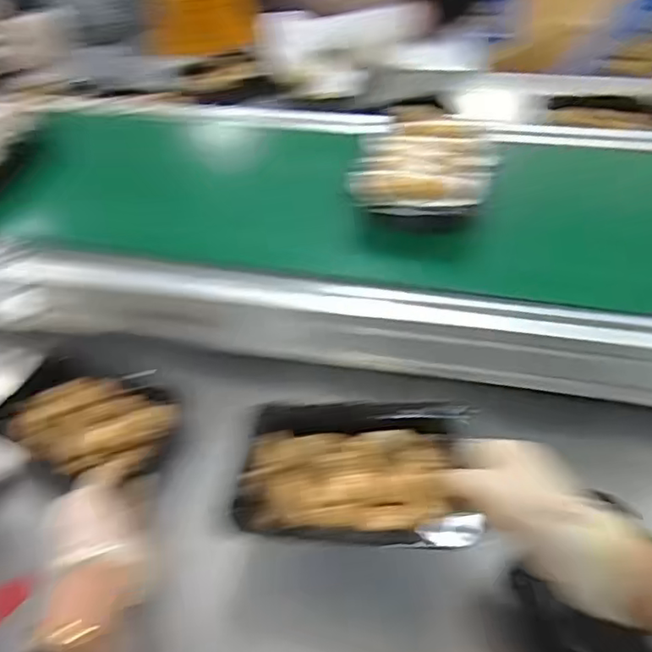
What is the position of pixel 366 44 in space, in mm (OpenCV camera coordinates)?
(71, -493, 1019)

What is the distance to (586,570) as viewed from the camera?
0.336m

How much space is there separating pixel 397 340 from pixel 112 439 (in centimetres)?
32.4

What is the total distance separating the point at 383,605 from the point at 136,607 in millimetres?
201

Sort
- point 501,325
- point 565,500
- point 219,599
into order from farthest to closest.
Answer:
1. point 501,325
2. point 219,599
3. point 565,500

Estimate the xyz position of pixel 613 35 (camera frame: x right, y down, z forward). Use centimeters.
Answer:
(76.6, -77.3, 156.2)

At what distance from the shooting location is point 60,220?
775 millimetres

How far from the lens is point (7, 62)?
4.031ft

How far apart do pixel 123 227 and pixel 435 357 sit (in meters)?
0.502

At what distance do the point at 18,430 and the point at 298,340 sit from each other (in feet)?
1.017

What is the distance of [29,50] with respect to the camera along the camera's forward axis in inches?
49.62

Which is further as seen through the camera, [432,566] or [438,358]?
[438,358]

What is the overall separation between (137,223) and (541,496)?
69.9 cm

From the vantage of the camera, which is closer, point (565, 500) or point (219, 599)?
point (565, 500)

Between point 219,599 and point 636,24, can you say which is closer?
point 219,599

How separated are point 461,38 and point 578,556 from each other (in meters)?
1.158

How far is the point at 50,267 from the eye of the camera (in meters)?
0.597

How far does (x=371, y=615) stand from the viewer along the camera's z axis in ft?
1.562

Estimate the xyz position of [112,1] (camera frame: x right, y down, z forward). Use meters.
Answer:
(-0.502, -0.760, 1.355)

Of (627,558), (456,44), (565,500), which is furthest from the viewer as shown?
(456,44)

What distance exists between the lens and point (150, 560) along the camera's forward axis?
425 mm

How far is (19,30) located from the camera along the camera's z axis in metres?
1.252

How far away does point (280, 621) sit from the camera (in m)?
0.462
